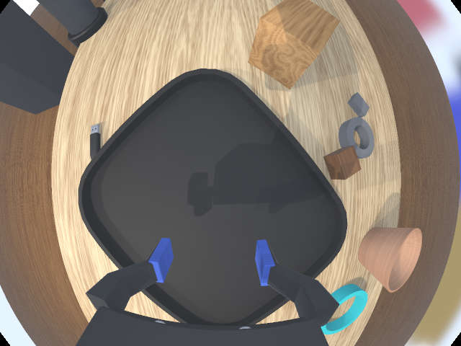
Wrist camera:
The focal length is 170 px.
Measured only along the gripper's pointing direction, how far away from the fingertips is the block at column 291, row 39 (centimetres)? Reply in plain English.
About 2.9 centimetres, forward only.
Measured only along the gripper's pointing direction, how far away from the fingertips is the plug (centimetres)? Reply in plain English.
About 6.1 centimetres, forward only.
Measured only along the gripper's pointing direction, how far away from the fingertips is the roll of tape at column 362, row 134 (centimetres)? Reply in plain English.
About 8.2 centimetres, forward only.
